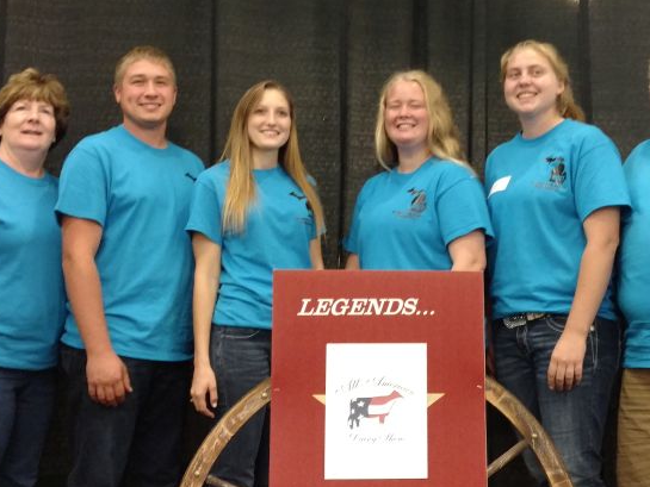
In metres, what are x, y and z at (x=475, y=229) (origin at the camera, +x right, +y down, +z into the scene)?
(0.35, -0.03, 1.66)

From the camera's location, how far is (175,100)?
222cm

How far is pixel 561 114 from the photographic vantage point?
184 cm

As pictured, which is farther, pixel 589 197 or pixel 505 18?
pixel 505 18

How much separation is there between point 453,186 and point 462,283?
0.65 metres

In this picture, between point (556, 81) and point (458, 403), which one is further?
point (556, 81)

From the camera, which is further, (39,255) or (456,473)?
(39,255)

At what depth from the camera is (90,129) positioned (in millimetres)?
2204

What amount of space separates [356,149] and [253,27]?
49 centimetres

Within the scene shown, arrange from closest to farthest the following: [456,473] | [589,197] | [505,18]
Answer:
[456,473] < [589,197] < [505,18]

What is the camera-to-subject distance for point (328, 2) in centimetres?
225

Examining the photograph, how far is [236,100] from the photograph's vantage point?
2211 millimetres

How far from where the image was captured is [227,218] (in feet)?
5.82

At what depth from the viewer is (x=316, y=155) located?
2.21 metres

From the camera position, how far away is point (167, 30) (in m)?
2.24

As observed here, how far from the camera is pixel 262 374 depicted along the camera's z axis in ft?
5.54

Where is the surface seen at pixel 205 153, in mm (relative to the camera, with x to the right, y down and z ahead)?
(-363, -278, 2227)

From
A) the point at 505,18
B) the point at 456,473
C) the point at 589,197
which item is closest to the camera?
the point at 456,473

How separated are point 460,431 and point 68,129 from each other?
5.28 feet

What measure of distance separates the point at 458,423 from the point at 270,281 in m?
0.77

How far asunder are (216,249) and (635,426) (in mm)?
1103

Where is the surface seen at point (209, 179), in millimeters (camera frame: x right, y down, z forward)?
(-290, -162, 1830)

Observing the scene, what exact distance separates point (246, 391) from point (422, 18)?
1299mm
